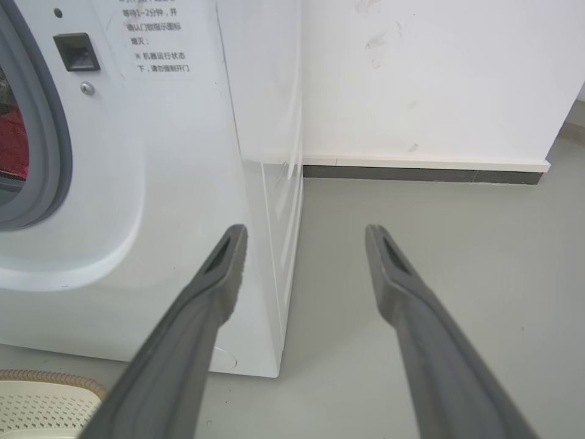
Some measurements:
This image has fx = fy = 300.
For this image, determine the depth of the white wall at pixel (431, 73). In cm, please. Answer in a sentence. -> Its depth is about 68.5 cm.
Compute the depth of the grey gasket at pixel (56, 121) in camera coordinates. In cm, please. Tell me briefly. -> About 22.6 cm from the camera.
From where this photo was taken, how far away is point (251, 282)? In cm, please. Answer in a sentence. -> It's about 30.4 cm away.
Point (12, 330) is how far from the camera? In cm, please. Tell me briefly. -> 46.5 cm, roughly.
